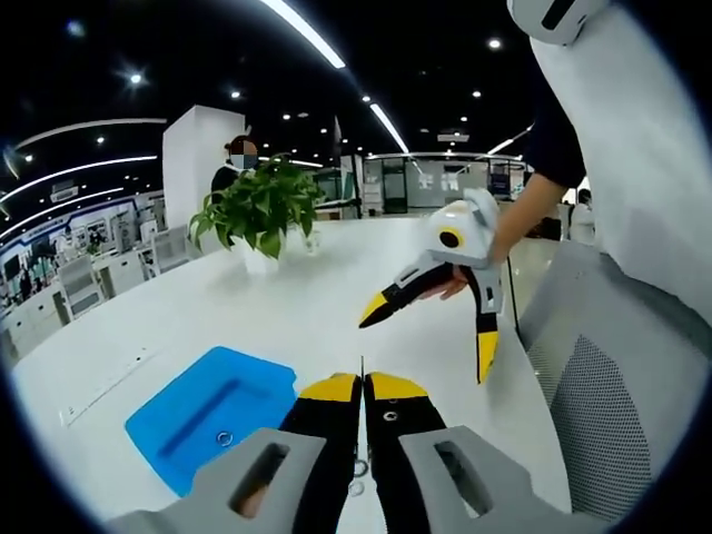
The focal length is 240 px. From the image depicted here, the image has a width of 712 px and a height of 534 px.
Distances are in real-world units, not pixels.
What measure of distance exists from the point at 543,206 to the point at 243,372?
437mm

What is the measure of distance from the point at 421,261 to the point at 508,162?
6318 mm

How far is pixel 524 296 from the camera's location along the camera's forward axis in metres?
2.082

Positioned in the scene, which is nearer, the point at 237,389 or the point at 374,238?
the point at 237,389

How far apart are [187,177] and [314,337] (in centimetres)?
330.3

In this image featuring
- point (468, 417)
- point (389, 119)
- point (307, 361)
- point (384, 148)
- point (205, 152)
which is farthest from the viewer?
point (384, 148)

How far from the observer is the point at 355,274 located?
0.610 m

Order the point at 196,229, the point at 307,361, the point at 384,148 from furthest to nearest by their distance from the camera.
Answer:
1. the point at 384,148
2. the point at 196,229
3. the point at 307,361

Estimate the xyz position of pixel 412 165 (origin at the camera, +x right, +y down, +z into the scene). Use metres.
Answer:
(1.266, -2.522, 5.319)

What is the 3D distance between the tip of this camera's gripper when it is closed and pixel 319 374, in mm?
177

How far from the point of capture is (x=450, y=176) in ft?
17.128

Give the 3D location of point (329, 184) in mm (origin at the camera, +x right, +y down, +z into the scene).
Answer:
(-761, -2047, 5490)

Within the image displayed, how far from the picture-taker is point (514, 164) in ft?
15.234

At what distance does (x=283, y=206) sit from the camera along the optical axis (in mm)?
567

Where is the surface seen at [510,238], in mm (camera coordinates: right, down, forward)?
(199, -38, 266)

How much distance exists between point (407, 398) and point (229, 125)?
157.18 inches

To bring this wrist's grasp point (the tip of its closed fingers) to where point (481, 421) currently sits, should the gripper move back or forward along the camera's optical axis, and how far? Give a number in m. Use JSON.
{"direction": "forward", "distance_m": 0.057}

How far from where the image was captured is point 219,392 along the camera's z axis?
21.7 centimetres

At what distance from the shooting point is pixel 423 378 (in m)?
0.247

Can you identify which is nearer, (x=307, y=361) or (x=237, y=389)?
(x=237, y=389)

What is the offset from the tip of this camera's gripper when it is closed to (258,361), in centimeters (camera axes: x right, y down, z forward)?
(-11.2, 4.1, 10.3)

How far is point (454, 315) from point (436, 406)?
0.199 meters

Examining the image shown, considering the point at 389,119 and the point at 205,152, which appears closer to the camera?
the point at 205,152

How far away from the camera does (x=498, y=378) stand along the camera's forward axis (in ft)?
0.725

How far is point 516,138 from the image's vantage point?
170.82 inches

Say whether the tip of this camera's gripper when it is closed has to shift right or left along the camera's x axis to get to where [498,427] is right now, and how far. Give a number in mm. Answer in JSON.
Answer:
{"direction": "right", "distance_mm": 130}

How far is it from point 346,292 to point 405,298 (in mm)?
237
